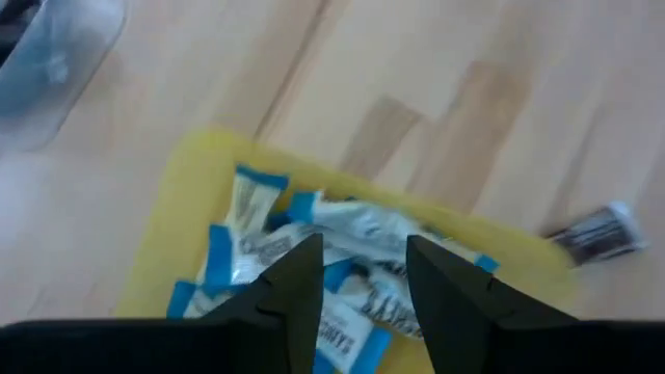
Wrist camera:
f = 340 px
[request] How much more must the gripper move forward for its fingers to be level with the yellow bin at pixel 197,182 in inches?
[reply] 4.2 in
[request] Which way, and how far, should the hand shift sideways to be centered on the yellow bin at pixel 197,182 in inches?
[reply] Left: 3.9 in
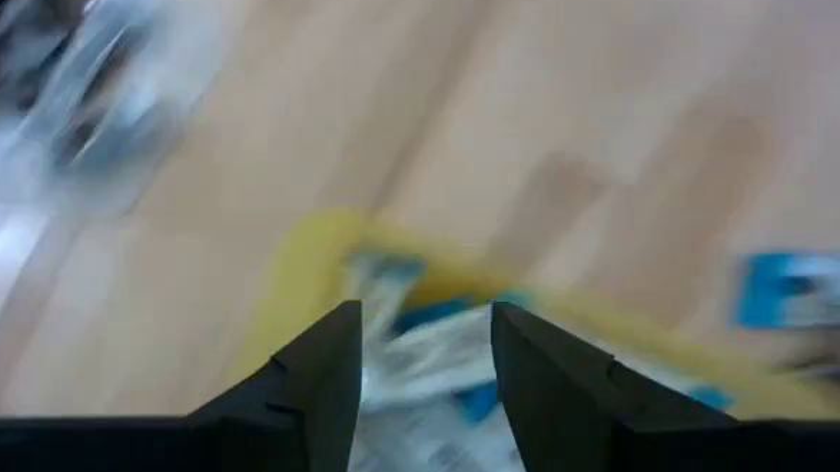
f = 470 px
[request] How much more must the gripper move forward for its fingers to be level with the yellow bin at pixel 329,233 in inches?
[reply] 4.8 in
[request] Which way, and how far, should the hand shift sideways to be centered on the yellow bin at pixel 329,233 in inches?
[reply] Left: 1.5 in
